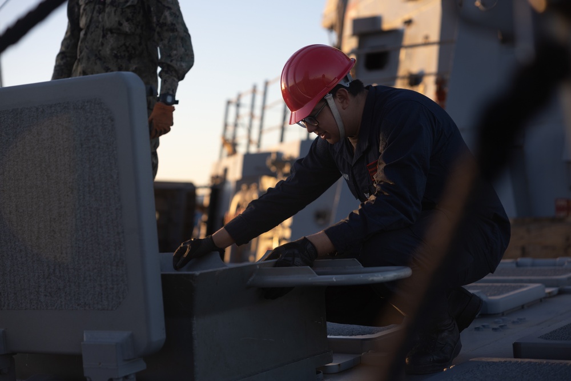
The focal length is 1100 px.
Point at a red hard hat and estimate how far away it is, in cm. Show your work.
Position in the image: (312, 77)
Endpoints: (287, 105), (336, 49)
Size in pixels = √((336 - 287)² + (105 - 49)²) = 74 px
Actual size ≈ 24.4 cm
Depth = focal length · actual size / size in pixels = 1100 · 24.4 / 74 = 362.7 cm
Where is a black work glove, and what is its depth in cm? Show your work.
Position in the image: (290, 259)
Endpoints: (265, 297), (307, 239)
Size in pixels = √((307 - 265)² + (297 - 239)²) = 72 px
Actual size ≈ 21.3 cm
Depth = focal length · actual size / size in pixels = 1100 · 21.3 / 72 = 325.4 cm
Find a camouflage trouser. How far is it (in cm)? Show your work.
Position in the image: (153, 140)
Endpoints: (150, 96), (154, 178)
Size in pixels = √((154 - 150)² + (178 - 96)²) = 82 px
Actual size ≈ 33.0 cm
Depth = focal length · actual size / size in pixels = 1100 · 33.0 / 82 = 442.7 cm
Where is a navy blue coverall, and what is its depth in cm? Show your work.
Position in the image: (391, 191)
Endpoints: (252, 202), (501, 204)
Size in pixels = √((501 - 252)² + (204 - 202)²) = 249 px
Actual size ≈ 80.7 cm
Depth = focal length · actual size / size in pixels = 1100 · 80.7 / 249 = 356.5 cm
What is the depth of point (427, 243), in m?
3.433
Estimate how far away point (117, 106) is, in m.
2.815
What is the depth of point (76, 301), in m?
2.897
